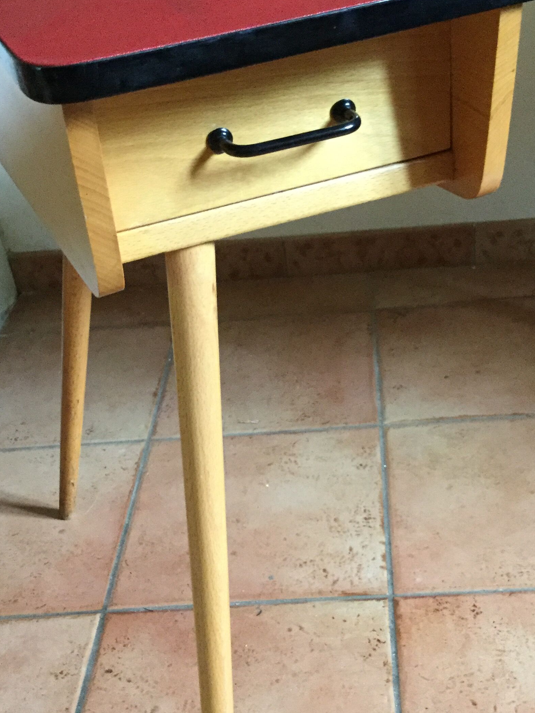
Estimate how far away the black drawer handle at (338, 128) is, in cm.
64.1
